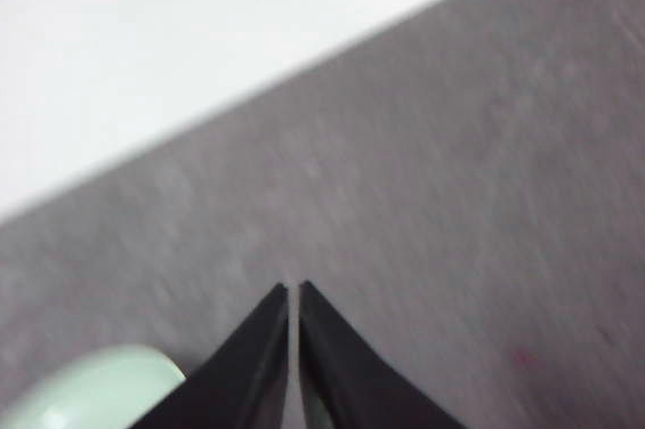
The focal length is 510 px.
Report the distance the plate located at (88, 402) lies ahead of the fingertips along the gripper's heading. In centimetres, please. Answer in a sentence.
I'd say 17.0 cm.
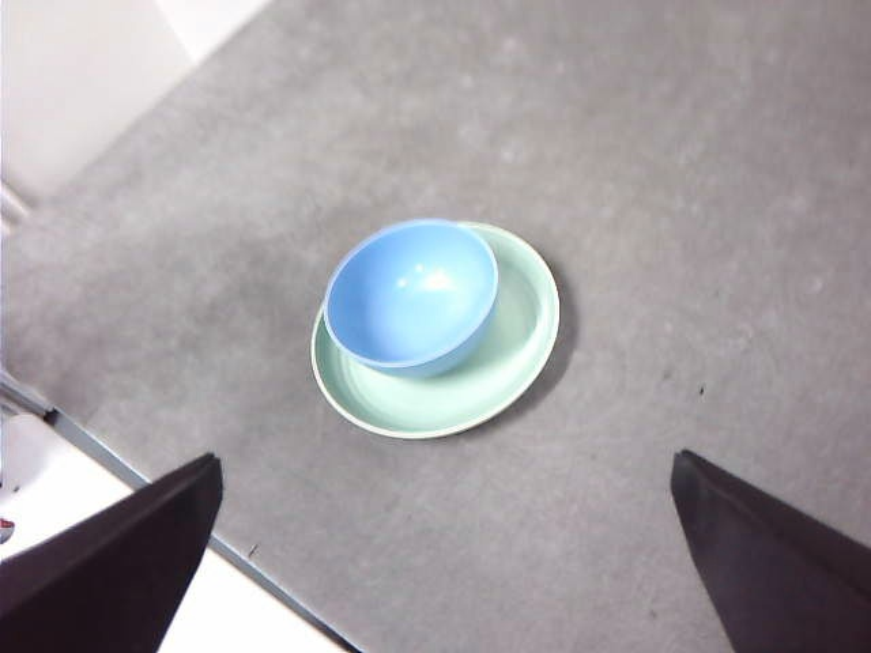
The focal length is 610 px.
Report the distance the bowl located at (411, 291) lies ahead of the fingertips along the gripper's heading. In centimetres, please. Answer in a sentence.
I'd say 37.8 cm.
